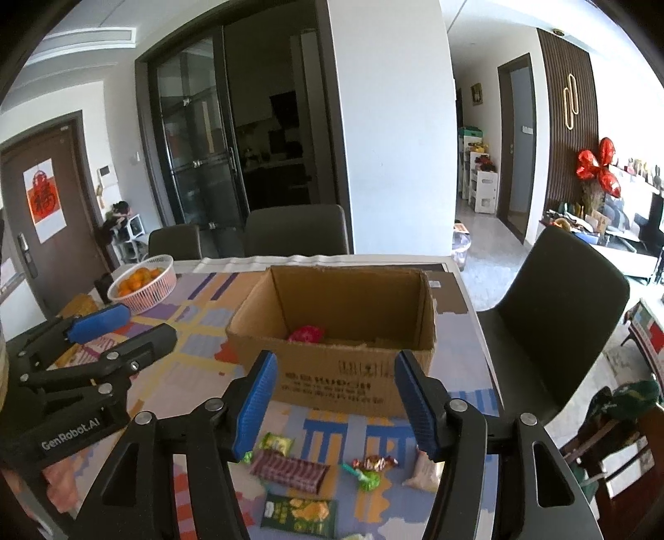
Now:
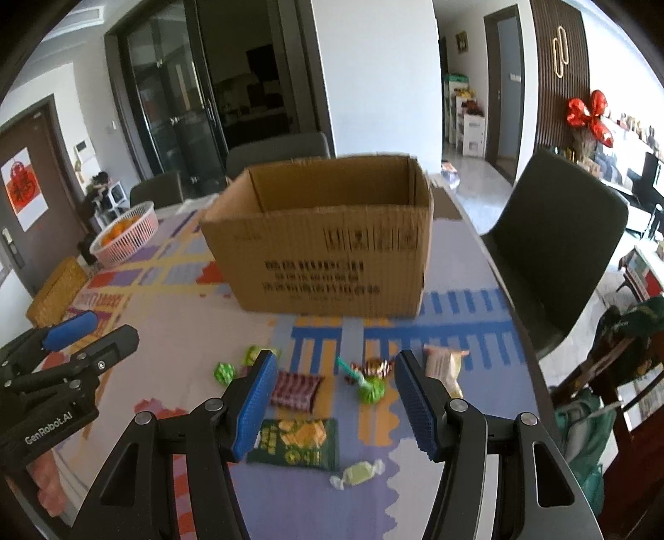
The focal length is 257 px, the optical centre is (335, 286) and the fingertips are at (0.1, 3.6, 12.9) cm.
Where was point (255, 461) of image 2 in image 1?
[269, 526]
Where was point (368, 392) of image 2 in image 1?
[365, 483]
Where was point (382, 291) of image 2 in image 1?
[385, 402]
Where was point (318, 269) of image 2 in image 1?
[331, 384]
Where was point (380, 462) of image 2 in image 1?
[370, 535]
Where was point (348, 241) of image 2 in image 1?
[359, 370]
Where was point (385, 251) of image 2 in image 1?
[390, 378]
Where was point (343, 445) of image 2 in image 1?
[342, 521]
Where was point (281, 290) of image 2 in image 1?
[298, 391]
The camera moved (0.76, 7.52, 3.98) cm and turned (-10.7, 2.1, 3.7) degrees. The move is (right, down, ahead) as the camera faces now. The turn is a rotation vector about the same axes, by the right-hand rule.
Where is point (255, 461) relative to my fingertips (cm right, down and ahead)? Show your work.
Match in image 1: (269, 526)
Lens distortion: too large to triangulate
Depth by eye ≈ 19.1 cm
Right of the camera ≈ -7.5 cm
Down from the camera ≈ 16.5 cm
From the fingertips = (right, down, depth) − fingertips = (-7.5, 16.5, 19.1) − (0.1, 3.6, 12.9) = (-7.6, 12.9, 6.2) cm
Between the fingers? no
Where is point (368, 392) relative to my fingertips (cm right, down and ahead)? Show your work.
Match in image 1: (365, 483)
Lens distortion: too large to triangulate
Depth by eye ≈ 21.9 cm
Right of the camera ≈ 3.0 cm
Down from the camera ≈ 9.7 cm
From the fingertips = (right, down, depth) − fingertips = (3.0, 9.7, 21.9) − (0.1, 3.6, 12.9) = (2.9, 6.1, 9.0) cm
Between the fingers? no
